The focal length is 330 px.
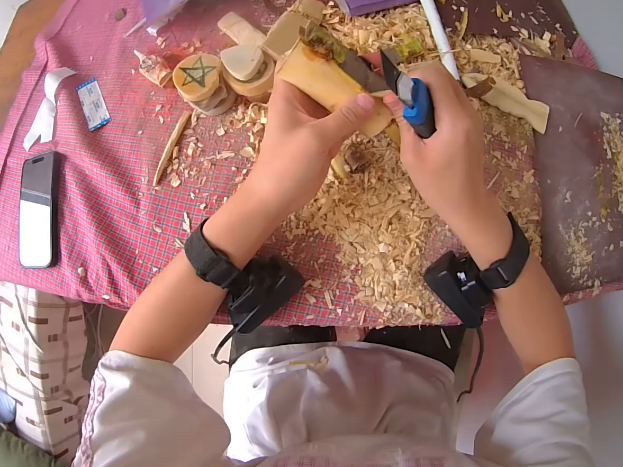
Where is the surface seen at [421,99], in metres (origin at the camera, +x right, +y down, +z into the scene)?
(0.073, -0.082, 0.186)

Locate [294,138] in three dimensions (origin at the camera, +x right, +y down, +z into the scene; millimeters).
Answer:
(-10, -62, 208)

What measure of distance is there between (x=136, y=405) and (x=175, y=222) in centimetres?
18.0

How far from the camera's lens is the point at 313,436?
0.337 m

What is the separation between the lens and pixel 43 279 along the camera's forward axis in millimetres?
302

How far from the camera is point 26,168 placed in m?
0.305

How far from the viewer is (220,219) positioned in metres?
0.232

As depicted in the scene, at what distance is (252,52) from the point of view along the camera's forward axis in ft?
0.888

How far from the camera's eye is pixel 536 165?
295 mm

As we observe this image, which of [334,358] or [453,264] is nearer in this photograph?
[453,264]

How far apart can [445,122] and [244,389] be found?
417 mm

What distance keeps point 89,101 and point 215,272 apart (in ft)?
0.955

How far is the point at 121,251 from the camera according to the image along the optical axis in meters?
0.295

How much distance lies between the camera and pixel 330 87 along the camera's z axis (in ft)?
0.686

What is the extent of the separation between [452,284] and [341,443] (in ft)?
0.565

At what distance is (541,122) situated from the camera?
0.278m

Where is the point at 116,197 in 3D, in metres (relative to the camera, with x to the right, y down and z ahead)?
(-0.210, -0.037, 0.307)

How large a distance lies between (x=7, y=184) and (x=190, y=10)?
370 mm

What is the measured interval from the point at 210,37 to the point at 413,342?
1.633ft
